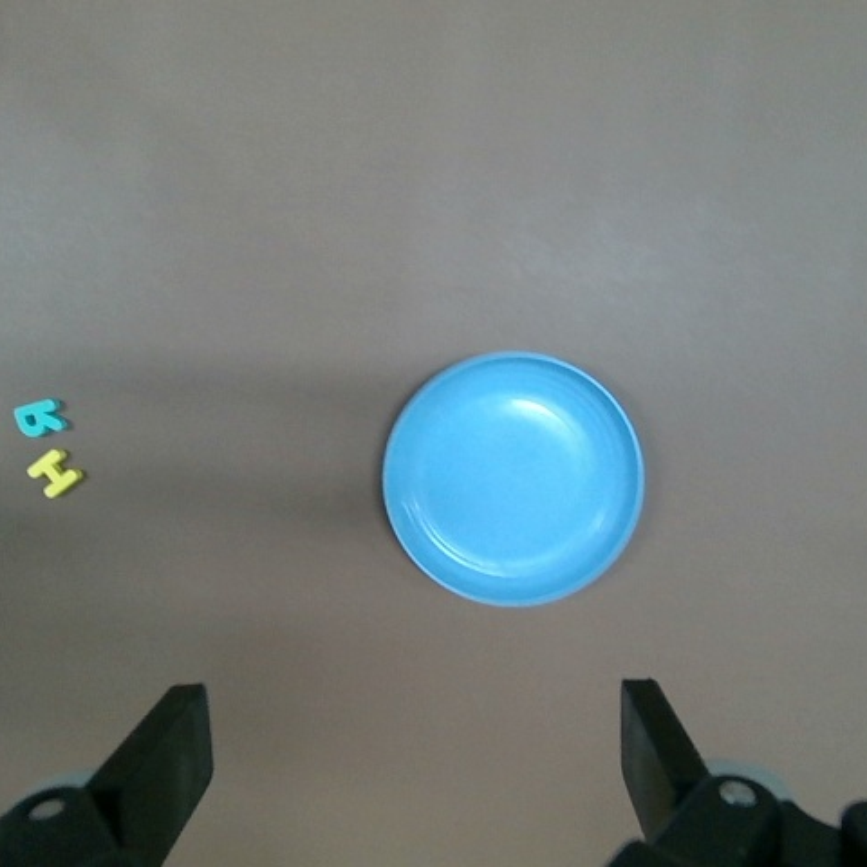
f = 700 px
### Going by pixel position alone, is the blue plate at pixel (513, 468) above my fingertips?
yes

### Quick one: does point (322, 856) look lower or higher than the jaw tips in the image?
lower

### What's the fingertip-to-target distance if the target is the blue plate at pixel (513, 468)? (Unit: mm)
390

